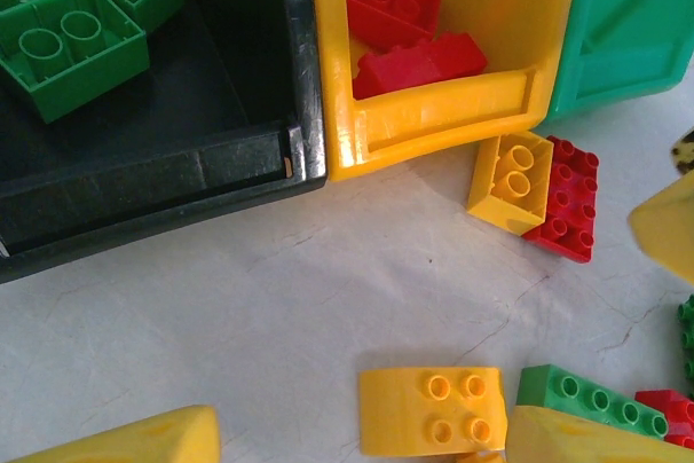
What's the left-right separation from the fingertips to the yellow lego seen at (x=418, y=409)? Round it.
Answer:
2cm right.
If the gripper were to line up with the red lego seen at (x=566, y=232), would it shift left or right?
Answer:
Right.
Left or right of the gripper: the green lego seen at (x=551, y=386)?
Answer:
Right.
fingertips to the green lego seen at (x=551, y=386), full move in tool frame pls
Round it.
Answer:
8cm right, 6cm down and 8cm forward.
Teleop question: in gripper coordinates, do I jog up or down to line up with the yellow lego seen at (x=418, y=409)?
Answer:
Down.
